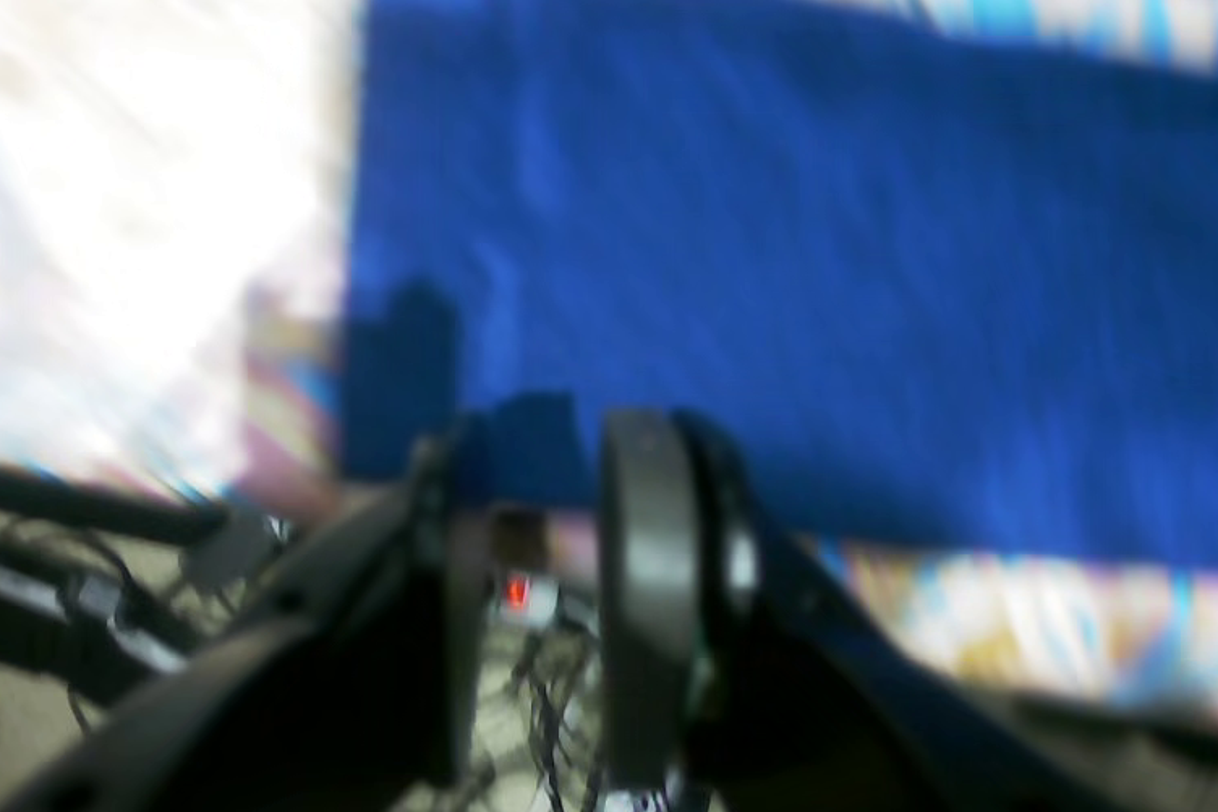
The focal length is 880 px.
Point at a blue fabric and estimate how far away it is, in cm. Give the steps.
Location: (1095, 310)
Edges: (961, 545), (1001, 49)
Size in pixels = √((1001 − 961)² + (545 − 49)²) = 498 px
True size ≈ 10.5 cm
Distance from the camera = focal length × true size ÷ size in pixels = 880 × 10.5 ÷ 498 = 18.6 cm
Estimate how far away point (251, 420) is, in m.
0.170
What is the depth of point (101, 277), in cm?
16.6
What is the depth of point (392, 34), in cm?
16.9
